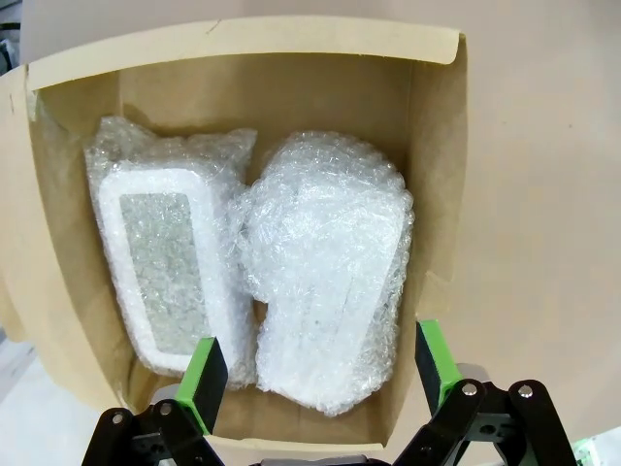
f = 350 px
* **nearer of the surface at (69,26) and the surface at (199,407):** The surface at (199,407)
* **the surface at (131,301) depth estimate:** 19.4 centimeters
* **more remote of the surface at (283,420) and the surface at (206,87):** The surface at (283,420)
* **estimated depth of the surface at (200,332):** 20.1 centimeters
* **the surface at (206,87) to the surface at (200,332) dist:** 14.6 centimeters
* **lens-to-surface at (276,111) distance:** 19.7 centimeters
